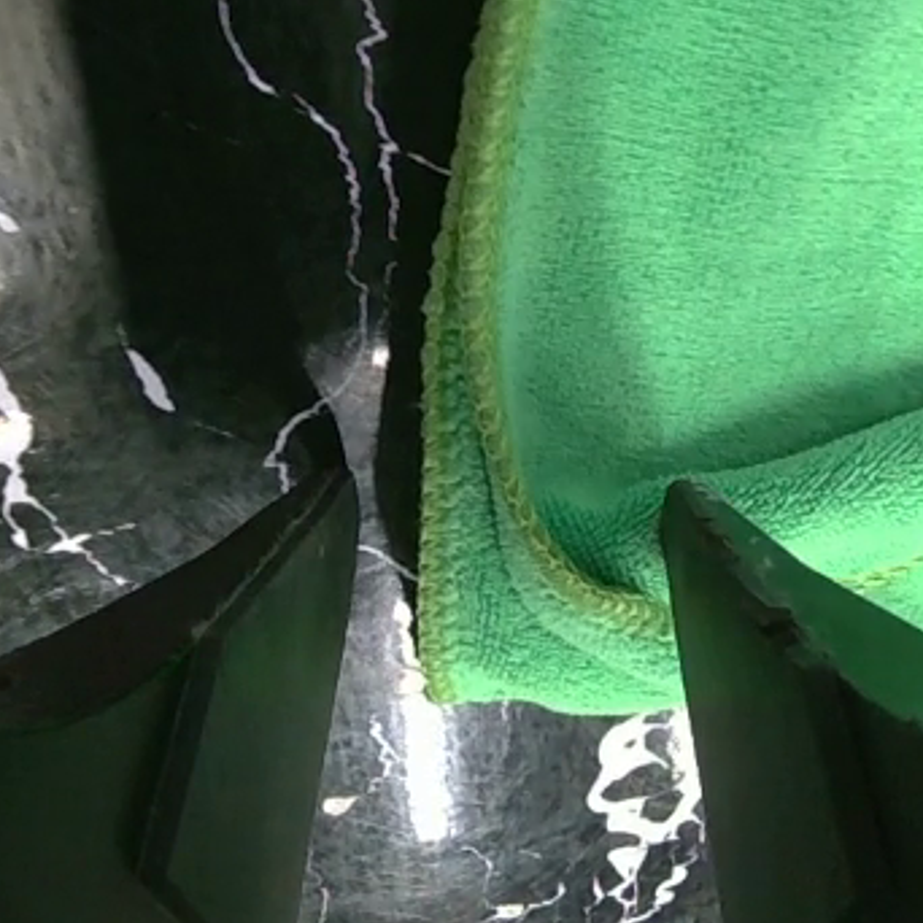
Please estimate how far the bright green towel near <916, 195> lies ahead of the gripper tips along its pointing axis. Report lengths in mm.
30
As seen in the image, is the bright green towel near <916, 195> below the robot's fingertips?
no
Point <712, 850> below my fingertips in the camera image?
yes
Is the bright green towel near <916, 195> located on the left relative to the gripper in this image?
no
